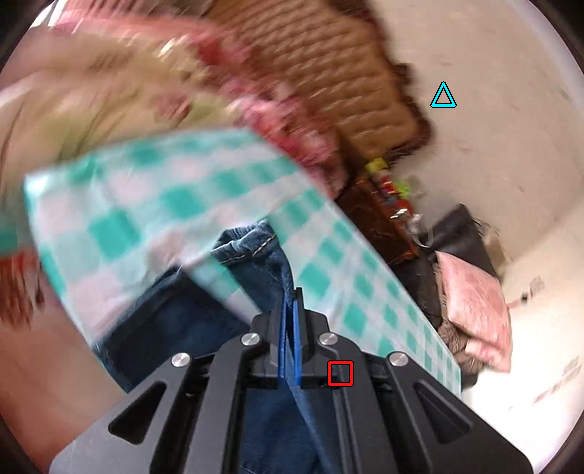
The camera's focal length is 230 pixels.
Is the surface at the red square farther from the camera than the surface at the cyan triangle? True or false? false
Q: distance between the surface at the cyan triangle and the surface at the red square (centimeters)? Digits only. 168.6
